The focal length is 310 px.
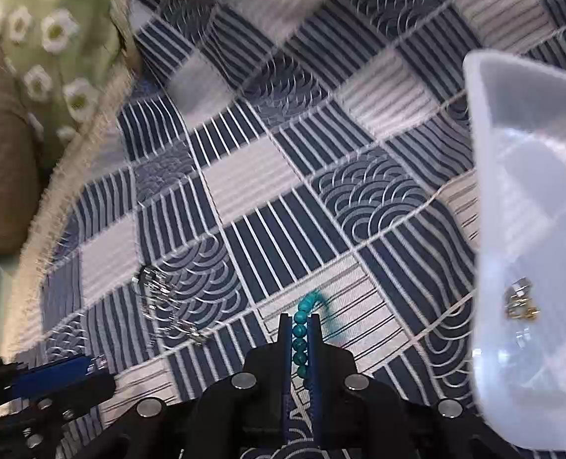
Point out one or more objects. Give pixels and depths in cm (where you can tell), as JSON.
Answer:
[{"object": "teal bead bracelet", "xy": [301, 345]}, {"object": "blue patchwork quilt", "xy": [248, 192], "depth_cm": 24.9}, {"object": "translucent white tray", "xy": [561, 221]}]

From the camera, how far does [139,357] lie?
0.193 m

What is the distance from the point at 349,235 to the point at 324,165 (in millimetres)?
70

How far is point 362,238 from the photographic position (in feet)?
0.664

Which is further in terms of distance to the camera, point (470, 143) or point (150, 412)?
point (470, 143)

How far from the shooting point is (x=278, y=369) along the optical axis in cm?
9.3

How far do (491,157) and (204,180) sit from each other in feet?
0.748

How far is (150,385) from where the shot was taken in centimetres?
18.0

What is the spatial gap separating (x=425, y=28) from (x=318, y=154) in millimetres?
151

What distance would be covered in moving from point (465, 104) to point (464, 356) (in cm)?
21.6

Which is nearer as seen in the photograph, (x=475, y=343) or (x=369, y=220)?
(x=475, y=343)

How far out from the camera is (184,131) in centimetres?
32.4

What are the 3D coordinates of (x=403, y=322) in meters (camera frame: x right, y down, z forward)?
(0.071, 0.055, 0.165)

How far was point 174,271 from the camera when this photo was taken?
0.225 metres

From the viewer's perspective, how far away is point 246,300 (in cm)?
19.9

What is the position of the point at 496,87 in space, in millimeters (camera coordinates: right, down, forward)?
(178, -123, 192)

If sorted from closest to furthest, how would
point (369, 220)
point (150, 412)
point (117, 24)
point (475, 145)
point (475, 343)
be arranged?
point (150, 412) < point (475, 343) < point (475, 145) < point (369, 220) < point (117, 24)

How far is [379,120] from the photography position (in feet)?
0.848
